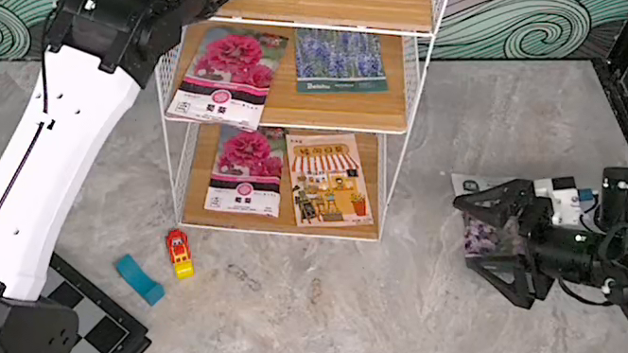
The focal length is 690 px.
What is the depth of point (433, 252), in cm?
99.5
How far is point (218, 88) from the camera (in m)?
0.859
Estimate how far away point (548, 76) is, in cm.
123.2
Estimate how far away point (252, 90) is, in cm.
85.1
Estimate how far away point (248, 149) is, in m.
1.095
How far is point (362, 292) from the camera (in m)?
0.955
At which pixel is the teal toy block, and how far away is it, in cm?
(125, 264), 97.7 cm
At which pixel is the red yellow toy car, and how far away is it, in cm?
(178, 242), 97.8 cm
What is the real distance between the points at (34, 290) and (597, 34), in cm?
110.9
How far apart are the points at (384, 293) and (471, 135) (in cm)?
33.5
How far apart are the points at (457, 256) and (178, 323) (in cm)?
40.7
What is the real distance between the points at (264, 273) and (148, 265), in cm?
16.5
